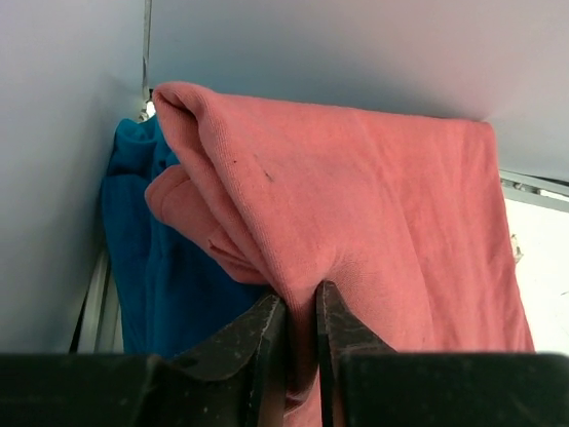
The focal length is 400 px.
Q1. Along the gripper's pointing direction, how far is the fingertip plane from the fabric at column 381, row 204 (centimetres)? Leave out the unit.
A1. 5.8

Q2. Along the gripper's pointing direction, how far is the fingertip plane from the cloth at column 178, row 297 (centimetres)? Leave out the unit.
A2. 2.1

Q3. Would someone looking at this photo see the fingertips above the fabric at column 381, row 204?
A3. no

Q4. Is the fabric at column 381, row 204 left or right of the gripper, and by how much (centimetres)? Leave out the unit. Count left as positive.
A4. -3.5

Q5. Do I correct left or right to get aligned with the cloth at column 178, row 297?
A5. left

